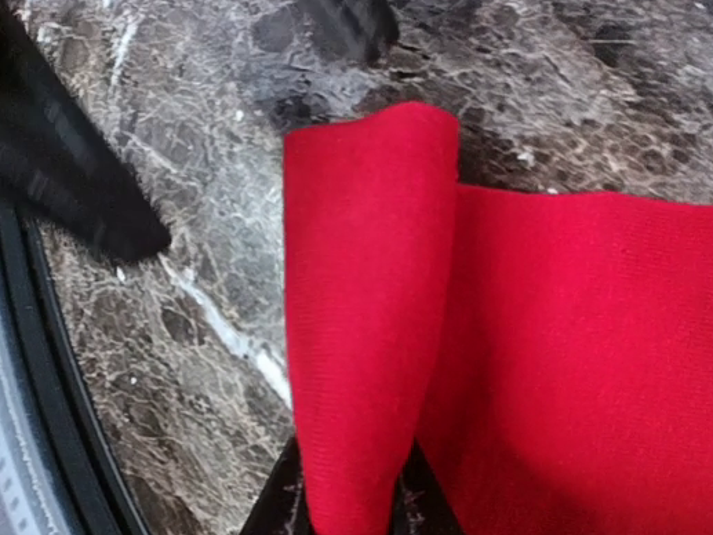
Q1. Depth estimate for the plain red sock located at 584,355, please.
A: 112 mm
B: 70 mm
C: 180 mm
D: 43 mm
A1. B

Q2. Lateral offset, tool tip to the plain red sock located at 584,355?
A: left: 38 mm
B: right: 38 mm
A2. B

